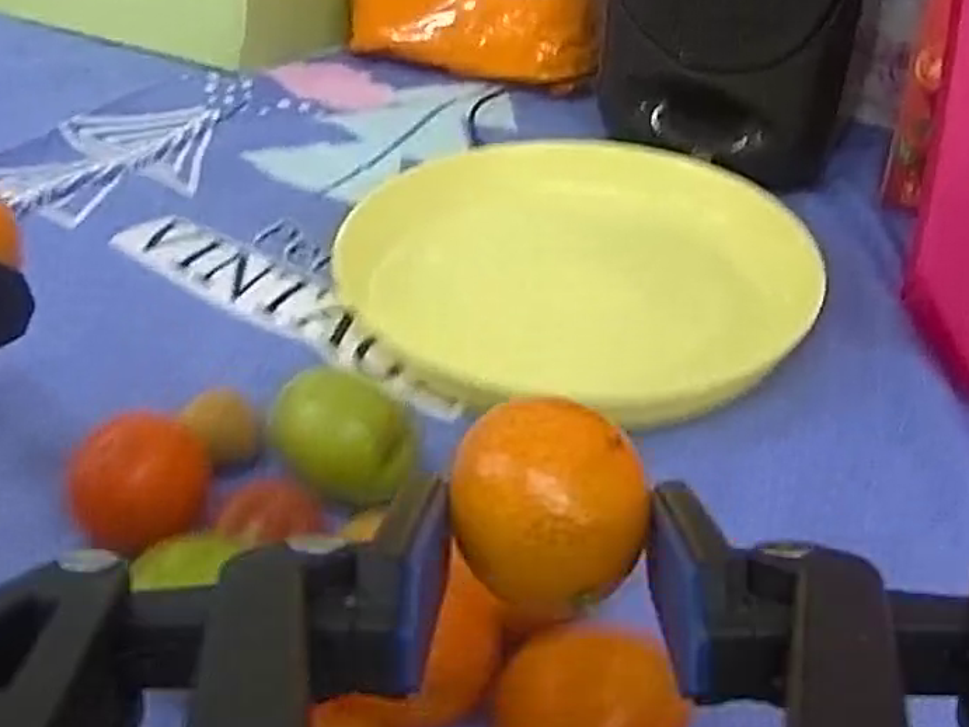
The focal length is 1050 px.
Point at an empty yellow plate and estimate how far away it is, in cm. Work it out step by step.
Location: (581, 272)
Endpoints: (333, 249), (822, 311)
Apparent span = √((822 - 333)² + (311 - 249)²) = 493 px
Real span ≈ 18.3 cm
Distance from the camera = focal length · real span / apparent span = 1050 · 18.3 / 493 = 39.0 cm
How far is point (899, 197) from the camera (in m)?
0.48
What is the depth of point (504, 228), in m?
0.44
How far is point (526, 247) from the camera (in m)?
0.43
